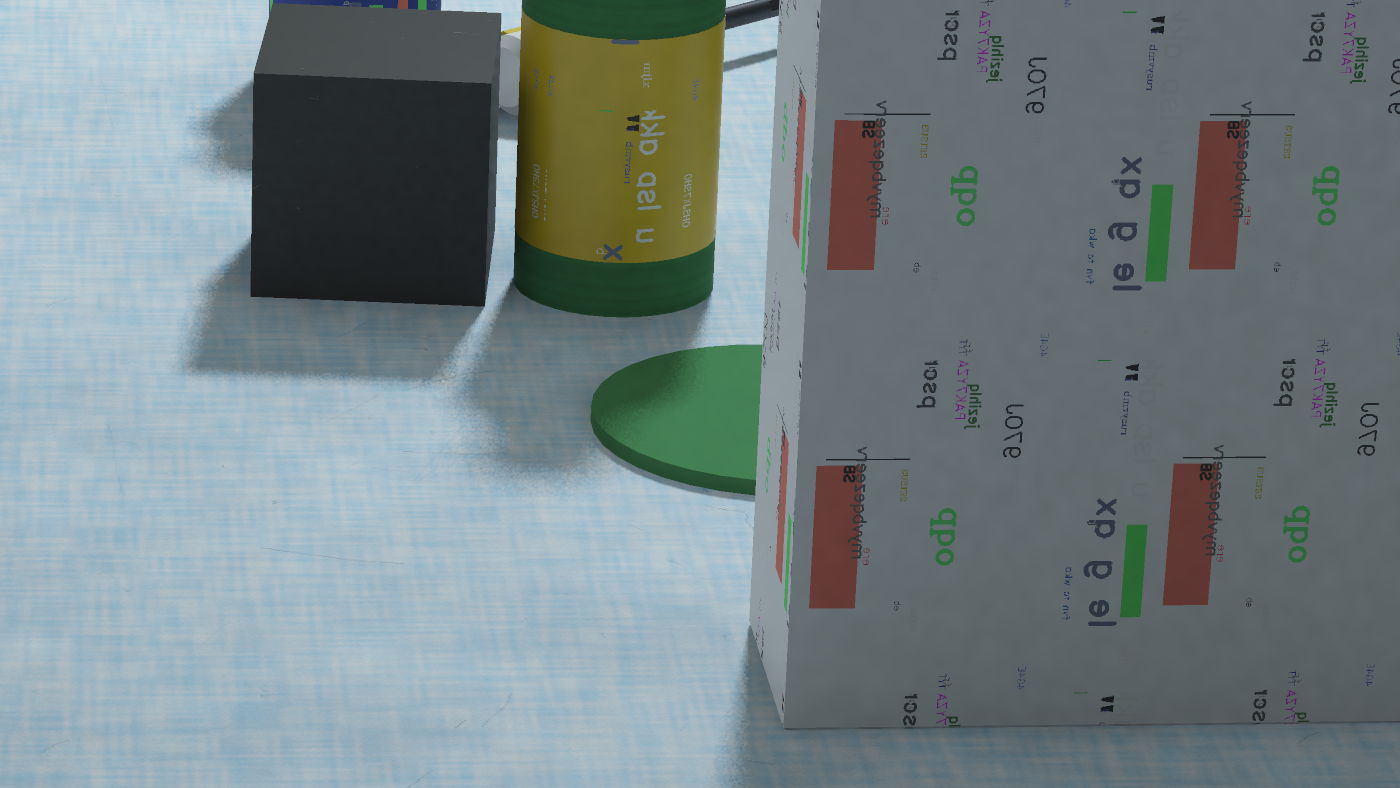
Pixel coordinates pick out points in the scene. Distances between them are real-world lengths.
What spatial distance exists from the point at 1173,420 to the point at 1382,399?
0.150ft

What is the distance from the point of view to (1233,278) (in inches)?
46.68

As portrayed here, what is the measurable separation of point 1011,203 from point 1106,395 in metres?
0.049

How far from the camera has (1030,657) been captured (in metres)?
1.212

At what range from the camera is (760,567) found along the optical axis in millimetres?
1246

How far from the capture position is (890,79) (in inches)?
45.67

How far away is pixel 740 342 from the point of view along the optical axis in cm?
143.4

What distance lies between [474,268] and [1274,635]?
306 mm

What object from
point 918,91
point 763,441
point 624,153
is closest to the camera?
point 918,91

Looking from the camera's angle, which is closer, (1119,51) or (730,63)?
(1119,51)

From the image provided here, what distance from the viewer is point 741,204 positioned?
153.5 cm

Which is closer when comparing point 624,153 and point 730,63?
point 624,153

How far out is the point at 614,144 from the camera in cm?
143.1

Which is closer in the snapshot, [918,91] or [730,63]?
[918,91]

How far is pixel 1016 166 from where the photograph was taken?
1.170 m

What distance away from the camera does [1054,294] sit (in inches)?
46.54

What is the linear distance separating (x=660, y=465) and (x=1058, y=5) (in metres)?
0.227

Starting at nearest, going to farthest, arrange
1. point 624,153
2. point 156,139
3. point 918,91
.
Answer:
point 918,91, point 624,153, point 156,139

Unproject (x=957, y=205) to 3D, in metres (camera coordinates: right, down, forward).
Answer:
(0.054, -0.040, 1.172)

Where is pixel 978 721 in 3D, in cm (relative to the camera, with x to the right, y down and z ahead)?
(6.1, 7.1, 121.6)

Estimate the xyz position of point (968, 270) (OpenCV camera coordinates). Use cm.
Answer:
(5.7, -2.6, 117.8)

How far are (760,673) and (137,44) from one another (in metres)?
0.474

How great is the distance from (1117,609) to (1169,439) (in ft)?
0.133
